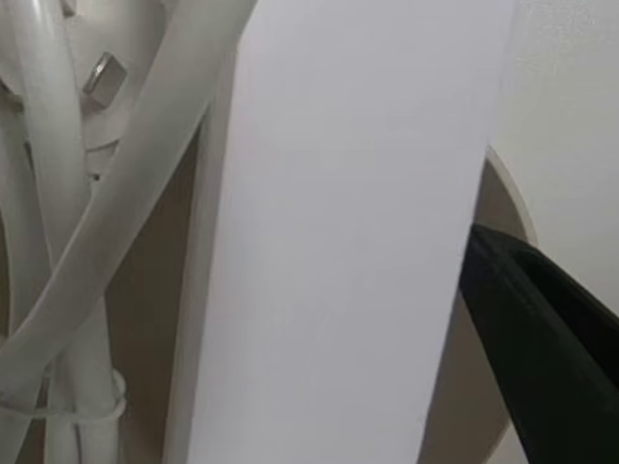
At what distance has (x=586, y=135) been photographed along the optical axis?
22.4cm

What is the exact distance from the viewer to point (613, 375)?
0.10m

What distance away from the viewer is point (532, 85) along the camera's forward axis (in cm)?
21.8

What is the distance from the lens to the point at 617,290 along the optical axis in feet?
0.78

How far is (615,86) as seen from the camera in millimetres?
222

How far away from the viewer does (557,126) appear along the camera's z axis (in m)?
0.22
